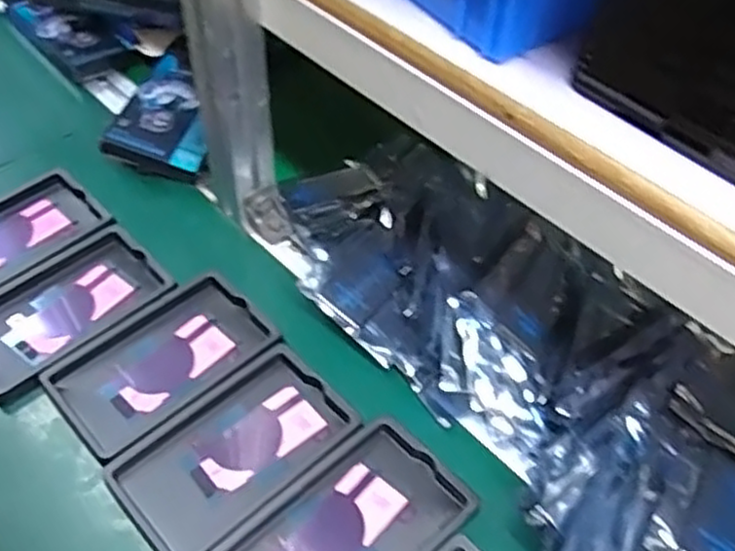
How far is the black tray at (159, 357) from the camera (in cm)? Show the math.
Edges: (69, 423), (244, 297)
Physical size ≈ 16.4 cm
Apparent size = √((244 − 69)² + (423 − 297)²) = 216 px
Focal length ≈ 730 px
Distance from the camera = focal length × physical size / apparent size = 730 × 16.4 / 216 = 55.4 cm
